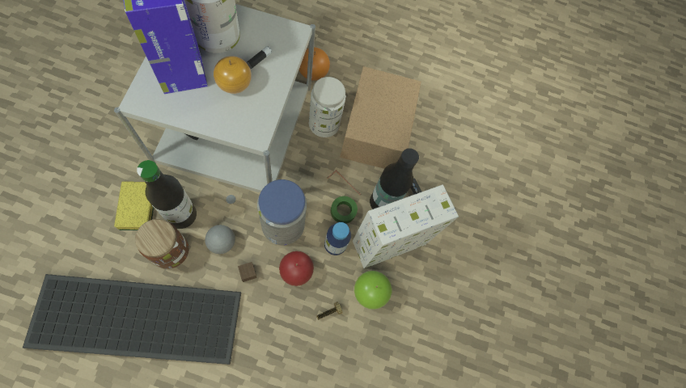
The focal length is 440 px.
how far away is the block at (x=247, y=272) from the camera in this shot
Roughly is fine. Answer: 85 cm.
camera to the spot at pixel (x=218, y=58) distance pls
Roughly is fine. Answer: 79 cm.
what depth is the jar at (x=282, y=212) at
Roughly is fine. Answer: 76 cm.
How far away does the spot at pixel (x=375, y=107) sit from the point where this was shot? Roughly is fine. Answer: 92 cm.
